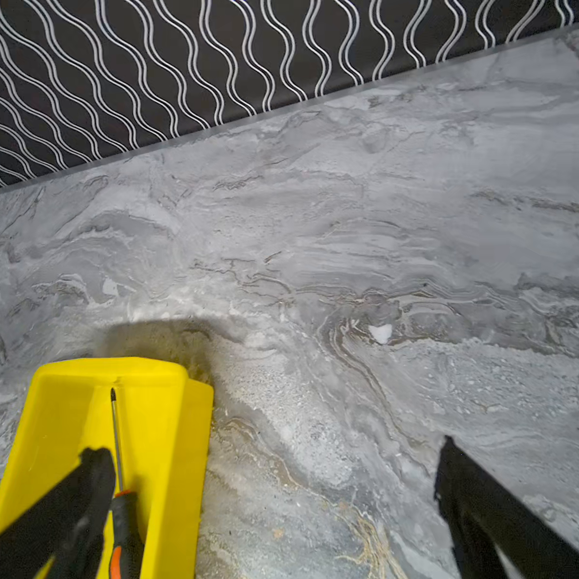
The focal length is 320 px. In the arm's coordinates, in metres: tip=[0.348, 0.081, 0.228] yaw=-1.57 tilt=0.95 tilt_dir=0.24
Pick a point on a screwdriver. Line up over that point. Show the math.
Screwdriver: pixel (128, 544)
Spot straight below the gripper: (354, 453)
Gap right in the picture: about -0.202 m
Gap up in the picture: about -0.066 m
Picture right, in the arm's axes = (cos(yaw), sin(yaw)) = (cos(-1.57), sin(-1.57)) = (0.001, -1.000)
Picture up, in the arm's axes = (-sin(yaw), cos(yaw)) = (1.000, 0.001)
Move = gap right * picture right + gap up * picture up = -0.202 * (0.001, -1.000) + (-0.066) * (1.000, 0.001) = (-0.066, 0.202) m
New position = tip + move = (0.348, 0.081) + (-0.066, 0.202) = (0.282, 0.283) m
Distance to move = sqrt((-0.066)^2 + 0.202^2) = 0.213 m
Already lined up (within 0.02 m)? 0.213 >= 0.02, so no
